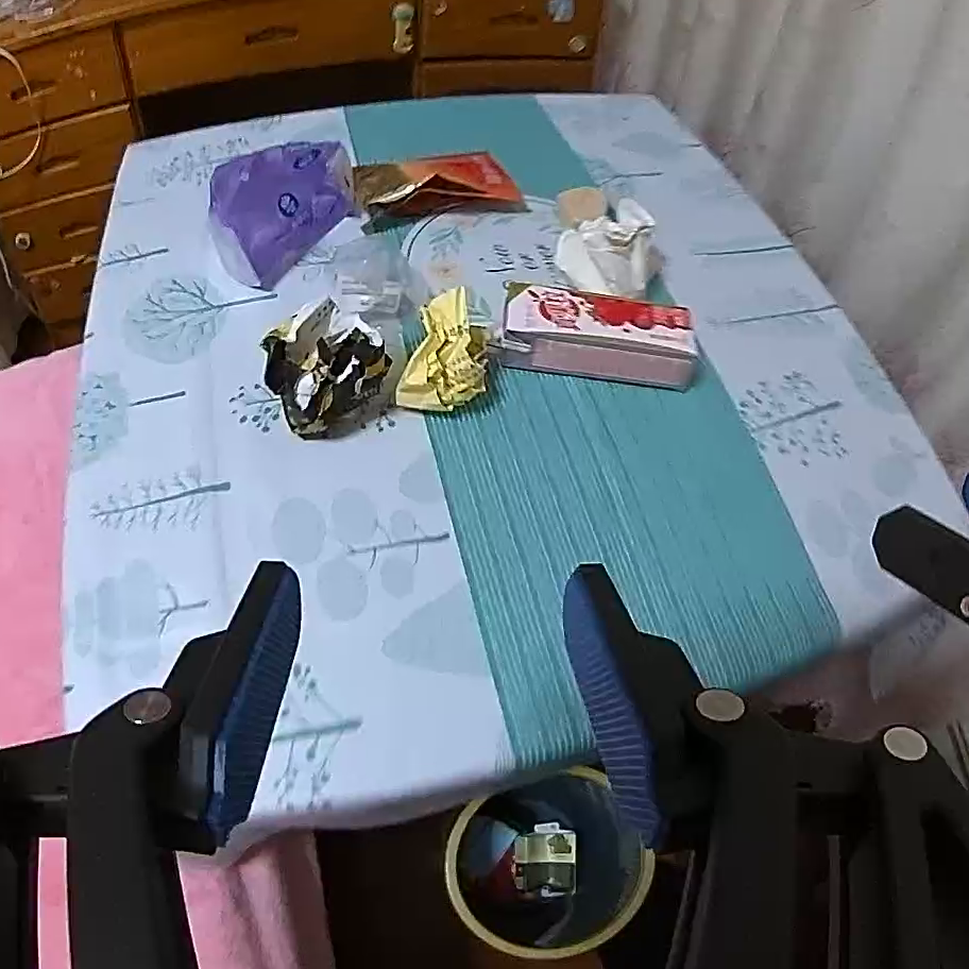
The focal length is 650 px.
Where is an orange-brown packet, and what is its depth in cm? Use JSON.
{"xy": [440, 181], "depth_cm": 56.6}
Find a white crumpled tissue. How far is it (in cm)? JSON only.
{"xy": [611, 242], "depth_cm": 48.4}
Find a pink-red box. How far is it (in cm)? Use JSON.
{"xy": [598, 336], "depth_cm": 44.8}
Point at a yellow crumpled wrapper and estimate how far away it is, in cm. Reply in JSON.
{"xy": [448, 356], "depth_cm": 43.5}
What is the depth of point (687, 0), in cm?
80.2
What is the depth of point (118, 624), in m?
0.361
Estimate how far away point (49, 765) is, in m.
0.069
